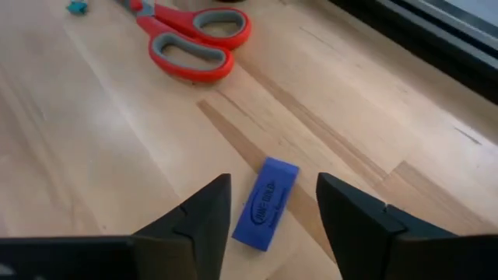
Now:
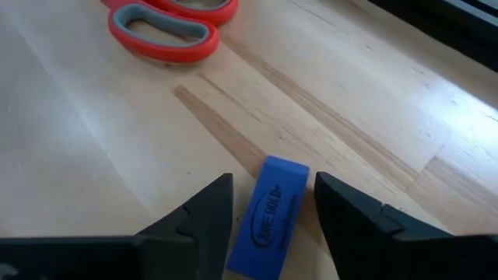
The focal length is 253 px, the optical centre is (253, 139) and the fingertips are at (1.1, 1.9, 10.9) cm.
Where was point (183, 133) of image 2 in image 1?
[204, 137]
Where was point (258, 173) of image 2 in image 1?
[259, 170]
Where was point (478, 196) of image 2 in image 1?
[433, 193]
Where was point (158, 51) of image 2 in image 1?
[186, 73]
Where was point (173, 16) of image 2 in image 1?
[198, 43]
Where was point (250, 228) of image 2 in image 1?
[250, 210]
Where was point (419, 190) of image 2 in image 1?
[385, 187]
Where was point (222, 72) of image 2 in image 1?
[235, 89]
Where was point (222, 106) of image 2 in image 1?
[234, 117]
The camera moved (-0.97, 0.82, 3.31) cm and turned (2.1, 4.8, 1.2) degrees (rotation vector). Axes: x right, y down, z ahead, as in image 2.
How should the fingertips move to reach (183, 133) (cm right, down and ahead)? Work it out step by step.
Same point in image 1: (204, 137)
Lens distortion: small
Corrected for the turn = (204, 137) rotated by (-2.1, -4.8, -1.2) degrees = (182, 148)
Parallax in y = 148 − 133 = 15 px
Pixels from centre = 148 − 139 = 9 px
Depth = (focal length × move down − pixels from centre × move ahead) / parallax = (253 × 0.82 − 9 × 3.31) / 15 = (207.46 − 29.79) / 15 = 177.67 / 15 = 11.8 cm
Right of the camera = (x − centre x) × depth / focal length = (183 − 253) × 11.8 / 253 = -3.3 cm
Down from the camera = (y − centre y) × depth / focal length = (133 − 139) × 11.8 / 253 = -0.3 cm
Offset = (right, down, depth) − fingertips = (-3.3, -0.3, 11.8) − (1.1, 1.9, 10.9) = (-4.4, -2.2, 0.9) cm
Between the fingers? no
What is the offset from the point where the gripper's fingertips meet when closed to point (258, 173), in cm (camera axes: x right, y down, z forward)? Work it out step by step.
Same point in image 1: (259, 170)
Lens distortion: small
Corrected for the turn = (259, 170) rotated by (-2.1, -4.8, -1.2) degrees = (239, 180)
Parallax in x = 239 − 258 = -19 px
Pixels from centre = 239 − 253 = -14 px
Depth = (focal length × move right − pixels from centre × move ahead) / parallax = (253 × (-0.97) − (-14) × 3.31) / (-19) = (-245.41 − (-46.34)) / (-19) = -199.07 / (-19) = 10.5 cm
Right of the camera = (x − centre x) × depth / focal length = (258 − 253) × 10.5 / 253 = 0.2 cm
Down from the camera = (y − centre y) × depth / focal length = (173 − 139) × 10.5 / 253 = 1.4 cm
Offset = (right, down, depth) − fingertips = (0.2, 1.4, 10.5) − (1.1, 1.9, 10.9) = (-0.9, -0.5, -0.4) cm
Between the fingers? yes
